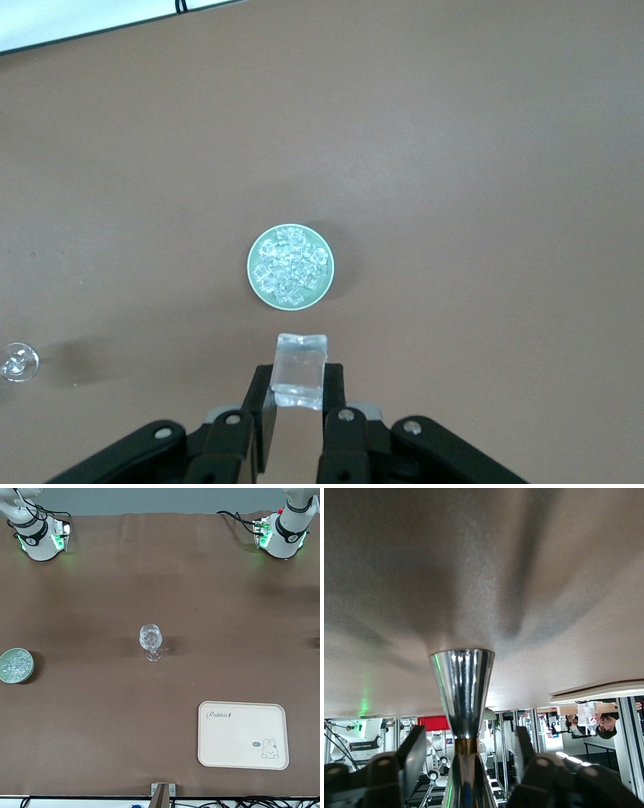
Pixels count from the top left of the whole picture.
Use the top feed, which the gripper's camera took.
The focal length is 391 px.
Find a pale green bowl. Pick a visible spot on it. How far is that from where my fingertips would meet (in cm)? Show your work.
Where the fingertips would meet: pixel (298, 385), depth ~ 16.4 cm
Pale green bowl: pixel (252, 264), depth ~ 60.9 cm
Ahead = object depth - fingertip depth = 60.9 - 16.4 = 44.5 cm
Right of the fingertips ~ -10.2 cm
Down from the fingertips ~ -2.7 cm
Straight-line distance = sqrt(ahead**2 + right**2 + down**2) = sqrt(44.5**2 + (-10.2)**2 + (-2.7)**2) = 45.7 cm
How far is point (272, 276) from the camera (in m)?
0.619
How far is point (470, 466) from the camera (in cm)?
9.2
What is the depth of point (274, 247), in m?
0.619
